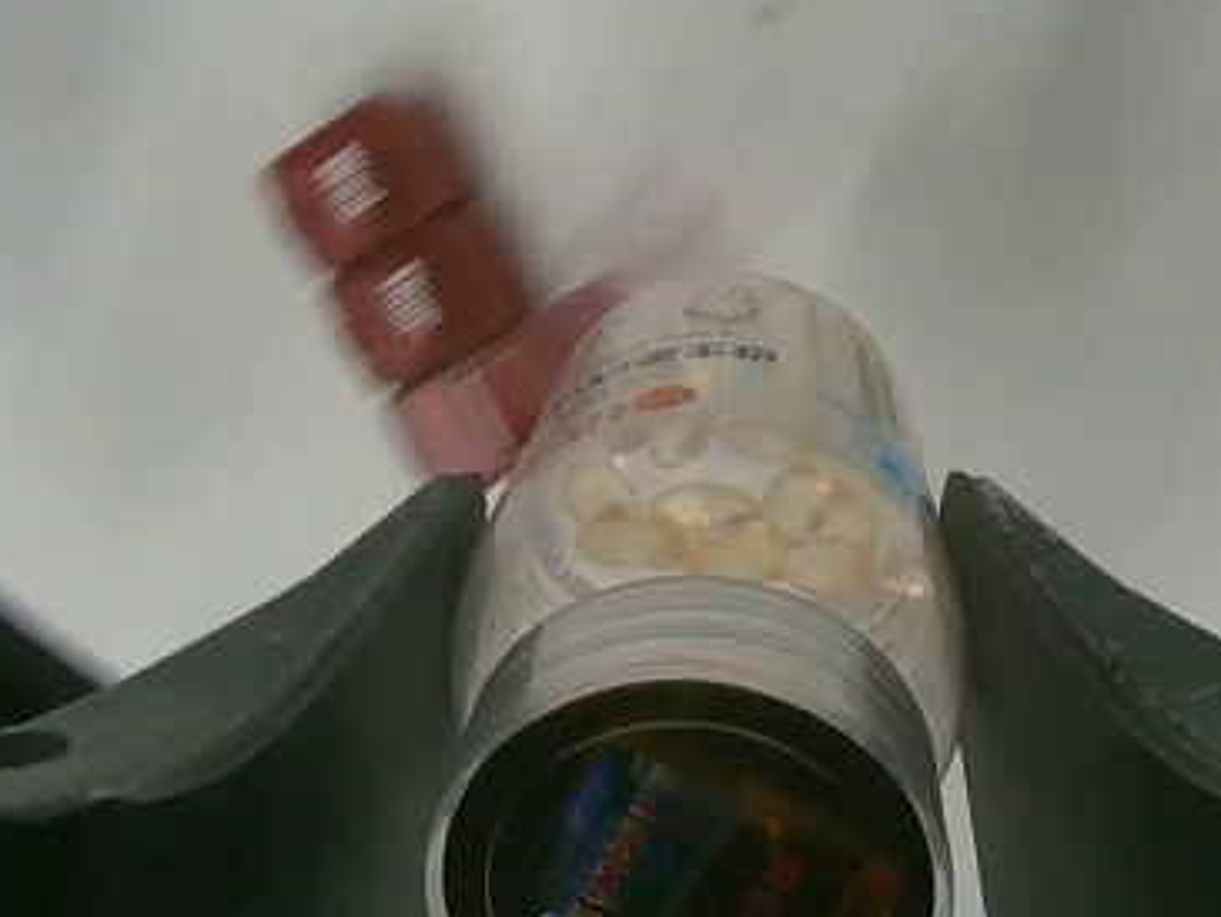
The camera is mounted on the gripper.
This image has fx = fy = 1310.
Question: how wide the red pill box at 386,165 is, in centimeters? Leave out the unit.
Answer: 2.8

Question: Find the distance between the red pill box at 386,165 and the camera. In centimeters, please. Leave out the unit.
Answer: 27.9

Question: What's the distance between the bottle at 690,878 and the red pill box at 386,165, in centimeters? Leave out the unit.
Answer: 20.6

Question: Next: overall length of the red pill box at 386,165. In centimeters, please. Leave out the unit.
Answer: 4.1

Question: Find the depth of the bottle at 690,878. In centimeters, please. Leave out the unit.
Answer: 10.2

